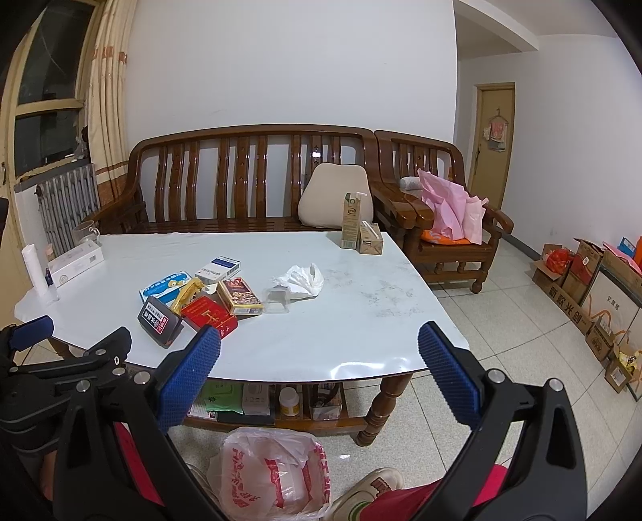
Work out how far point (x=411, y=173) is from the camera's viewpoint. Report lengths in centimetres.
154.8
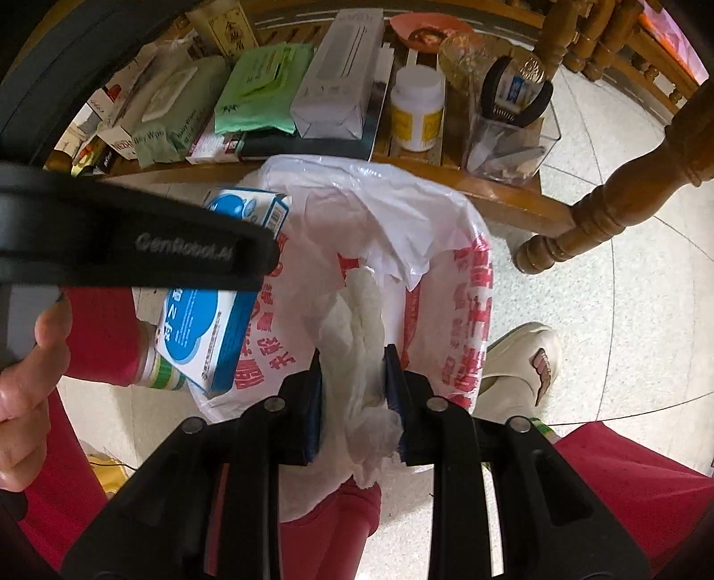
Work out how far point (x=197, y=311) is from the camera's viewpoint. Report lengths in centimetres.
12.7
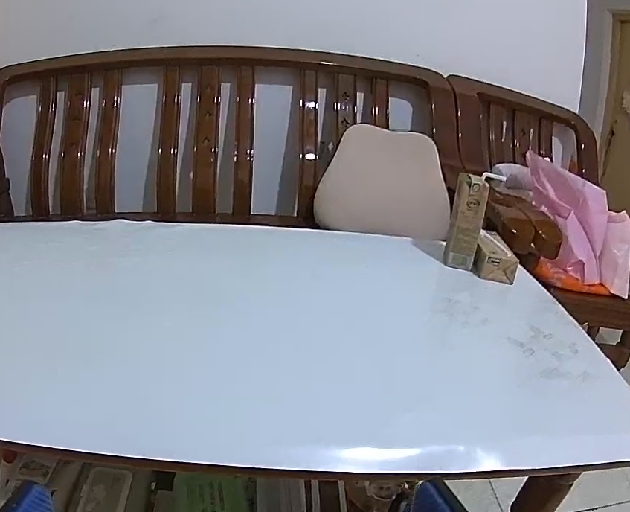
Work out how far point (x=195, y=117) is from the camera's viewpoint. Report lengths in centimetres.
148.3
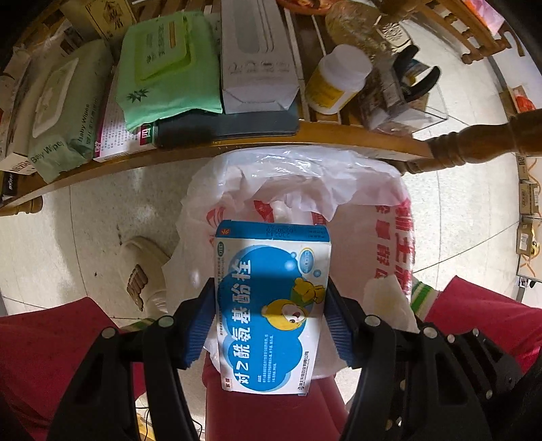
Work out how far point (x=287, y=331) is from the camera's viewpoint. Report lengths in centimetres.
10.3
